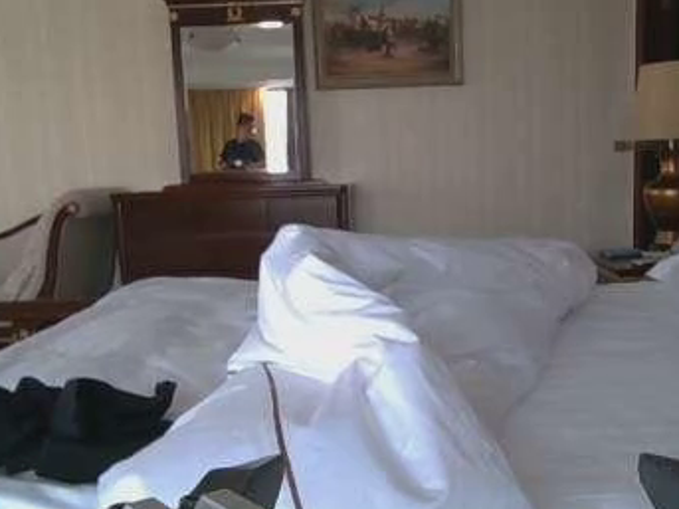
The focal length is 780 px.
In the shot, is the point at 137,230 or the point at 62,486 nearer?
the point at 62,486

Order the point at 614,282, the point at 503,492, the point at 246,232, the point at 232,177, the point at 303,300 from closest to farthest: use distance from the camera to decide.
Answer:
the point at 503,492, the point at 303,300, the point at 614,282, the point at 246,232, the point at 232,177

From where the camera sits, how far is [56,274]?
3.80 metres

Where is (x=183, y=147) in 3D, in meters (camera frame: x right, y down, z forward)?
(-0.832, -0.571, 4.348)

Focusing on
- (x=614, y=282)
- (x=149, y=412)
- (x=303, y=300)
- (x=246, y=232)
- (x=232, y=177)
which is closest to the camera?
(x=303, y=300)

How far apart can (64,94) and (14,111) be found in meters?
0.29

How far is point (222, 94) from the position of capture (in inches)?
169.51

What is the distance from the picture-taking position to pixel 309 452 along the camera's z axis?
2.132 ft

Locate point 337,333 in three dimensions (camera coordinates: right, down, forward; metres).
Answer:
(-0.001, 0.083, 0.816)

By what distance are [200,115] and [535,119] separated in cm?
180.9

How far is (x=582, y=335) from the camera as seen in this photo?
1.73m

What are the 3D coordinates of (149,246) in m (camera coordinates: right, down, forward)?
(-0.928, -0.034, 3.974)

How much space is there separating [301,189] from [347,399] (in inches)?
126.89

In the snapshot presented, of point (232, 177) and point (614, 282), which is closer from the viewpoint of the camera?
point (614, 282)

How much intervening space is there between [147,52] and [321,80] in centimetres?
94.4

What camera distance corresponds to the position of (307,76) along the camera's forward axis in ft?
14.07

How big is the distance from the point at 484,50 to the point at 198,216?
174.6 centimetres

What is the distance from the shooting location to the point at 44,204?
4492 millimetres

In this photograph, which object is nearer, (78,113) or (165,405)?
(165,405)

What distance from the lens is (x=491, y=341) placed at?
1159 millimetres

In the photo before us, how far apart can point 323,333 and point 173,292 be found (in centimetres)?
149.6

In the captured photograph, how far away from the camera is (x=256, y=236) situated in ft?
12.90

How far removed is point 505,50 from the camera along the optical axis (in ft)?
13.74
